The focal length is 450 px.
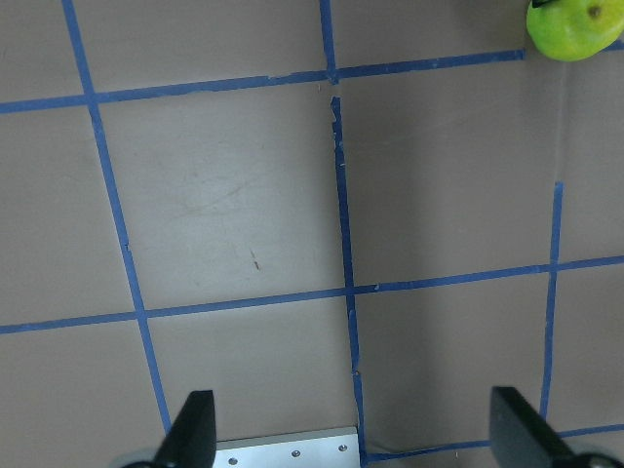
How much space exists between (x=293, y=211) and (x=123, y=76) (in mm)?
213

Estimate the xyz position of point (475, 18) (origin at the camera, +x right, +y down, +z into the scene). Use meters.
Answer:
(0.156, -0.212, 0.438)

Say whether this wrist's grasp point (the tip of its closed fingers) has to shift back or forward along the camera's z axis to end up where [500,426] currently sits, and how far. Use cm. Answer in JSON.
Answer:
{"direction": "back", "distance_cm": 2.4}

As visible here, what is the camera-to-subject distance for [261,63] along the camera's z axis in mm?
441

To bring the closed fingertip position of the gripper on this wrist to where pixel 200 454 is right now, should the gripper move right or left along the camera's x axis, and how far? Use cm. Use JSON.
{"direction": "left", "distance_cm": 4.5}

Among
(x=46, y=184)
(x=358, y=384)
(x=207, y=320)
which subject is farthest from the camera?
(x=358, y=384)

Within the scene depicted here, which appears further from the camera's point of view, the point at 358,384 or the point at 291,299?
the point at 358,384

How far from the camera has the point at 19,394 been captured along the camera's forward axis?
21.23 inches

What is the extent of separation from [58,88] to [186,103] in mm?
122

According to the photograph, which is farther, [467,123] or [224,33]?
[467,123]

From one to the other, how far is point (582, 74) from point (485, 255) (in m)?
0.212

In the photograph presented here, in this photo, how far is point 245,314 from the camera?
52.4cm

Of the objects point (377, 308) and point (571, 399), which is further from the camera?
point (571, 399)

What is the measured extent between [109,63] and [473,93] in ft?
1.180

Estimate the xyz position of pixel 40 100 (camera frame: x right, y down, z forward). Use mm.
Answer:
(-267, -132, 440)

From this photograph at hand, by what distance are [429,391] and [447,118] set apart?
1.099ft

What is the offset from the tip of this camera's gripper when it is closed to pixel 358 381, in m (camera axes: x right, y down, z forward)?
(0.042, 0.124, 0.401)

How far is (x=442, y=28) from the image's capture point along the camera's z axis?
0.439m

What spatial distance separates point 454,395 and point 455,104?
357mm

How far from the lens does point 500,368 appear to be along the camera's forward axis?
566 mm

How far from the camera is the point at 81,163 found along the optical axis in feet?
1.511

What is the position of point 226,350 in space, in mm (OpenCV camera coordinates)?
(-104, 136, 537)

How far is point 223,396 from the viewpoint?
556mm

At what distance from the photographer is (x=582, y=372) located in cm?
57.6

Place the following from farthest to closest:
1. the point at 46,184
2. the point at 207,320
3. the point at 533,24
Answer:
the point at 207,320, the point at 46,184, the point at 533,24

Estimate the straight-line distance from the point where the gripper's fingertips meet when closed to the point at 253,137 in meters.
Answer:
0.349

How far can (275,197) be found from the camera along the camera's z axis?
0.483 metres
